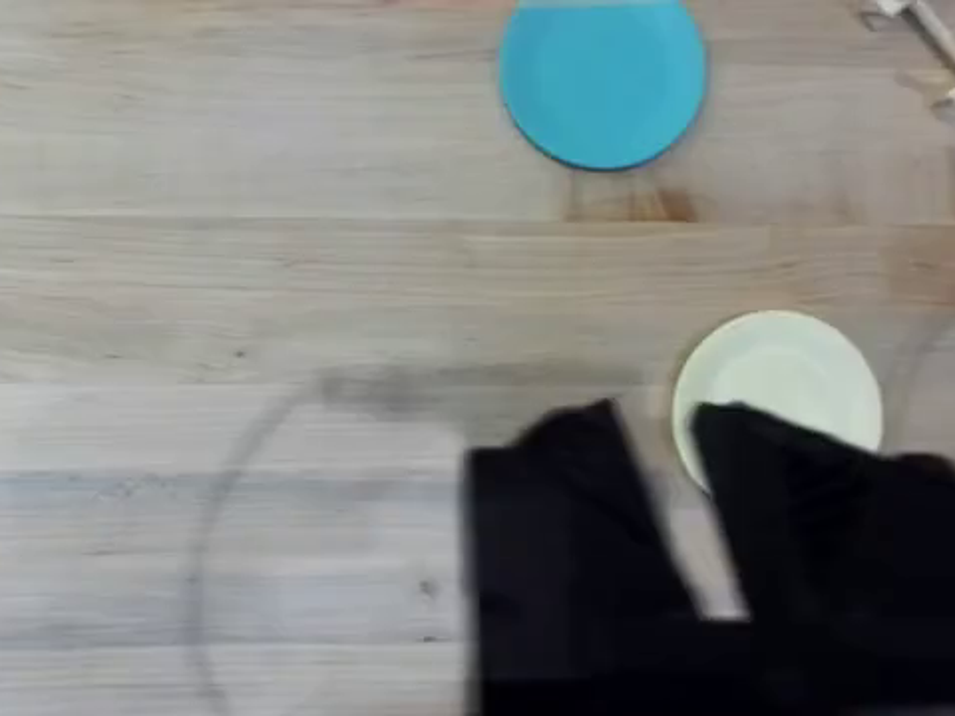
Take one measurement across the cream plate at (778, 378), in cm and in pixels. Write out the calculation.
Real span ≈ 11.5 cm
Edges: (671, 419), (869, 366)
Span in the image = √((869 - 671)² + (419 - 366)²) = 205 px
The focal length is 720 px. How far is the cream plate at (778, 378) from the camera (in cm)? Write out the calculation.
Depth = focal length × real span / span in the image = 720 × 11.5 / 205 = 40.4 cm
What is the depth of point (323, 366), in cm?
39.3
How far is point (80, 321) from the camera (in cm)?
39.0
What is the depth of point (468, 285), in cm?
39.9
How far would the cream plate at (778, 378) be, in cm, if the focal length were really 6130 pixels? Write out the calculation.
Depth = focal length × real span / span in the image = 6130 × 11.5 / 205 = 343.9 cm
